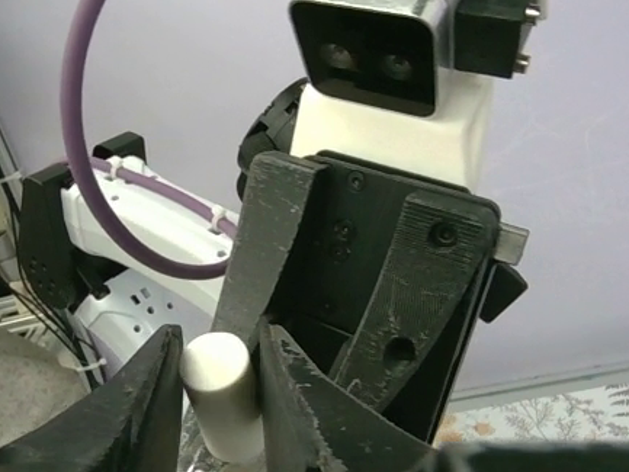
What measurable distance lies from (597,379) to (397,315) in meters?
0.649

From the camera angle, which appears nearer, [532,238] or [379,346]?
[379,346]

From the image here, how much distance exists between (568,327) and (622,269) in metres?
0.090

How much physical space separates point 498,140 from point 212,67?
315 millimetres

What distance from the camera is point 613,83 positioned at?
69.2 centimetres

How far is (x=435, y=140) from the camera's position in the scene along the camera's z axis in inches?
7.60

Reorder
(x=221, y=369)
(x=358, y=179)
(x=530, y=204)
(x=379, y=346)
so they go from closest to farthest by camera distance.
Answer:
1. (x=221, y=369)
2. (x=379, y=346)
3. (x=358, y=179)
4. (x=530, y=204)

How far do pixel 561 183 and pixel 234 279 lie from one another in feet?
2.038

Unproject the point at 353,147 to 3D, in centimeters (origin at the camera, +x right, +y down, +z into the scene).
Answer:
(1.1, -2.8, 20.3)

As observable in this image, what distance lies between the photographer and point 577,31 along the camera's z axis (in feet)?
2.199

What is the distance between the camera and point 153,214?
0.378 meters

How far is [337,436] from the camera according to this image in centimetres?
8.1

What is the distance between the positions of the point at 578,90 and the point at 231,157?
36.6cm

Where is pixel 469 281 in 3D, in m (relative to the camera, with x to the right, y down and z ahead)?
(0.040, 0.012, 0.171)

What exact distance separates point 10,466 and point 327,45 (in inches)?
5.88

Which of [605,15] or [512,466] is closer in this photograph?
[512,466]

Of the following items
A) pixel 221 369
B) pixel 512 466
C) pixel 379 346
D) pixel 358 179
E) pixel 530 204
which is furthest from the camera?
pixel 530 204

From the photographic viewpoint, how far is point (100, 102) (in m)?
0.673

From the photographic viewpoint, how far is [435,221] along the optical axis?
0.559 ft

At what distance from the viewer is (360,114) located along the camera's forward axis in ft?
0.659

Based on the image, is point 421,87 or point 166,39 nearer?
point 421,87

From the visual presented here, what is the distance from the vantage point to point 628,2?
662 mm

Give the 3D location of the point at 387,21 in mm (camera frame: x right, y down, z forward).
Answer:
(17, -54, 165)
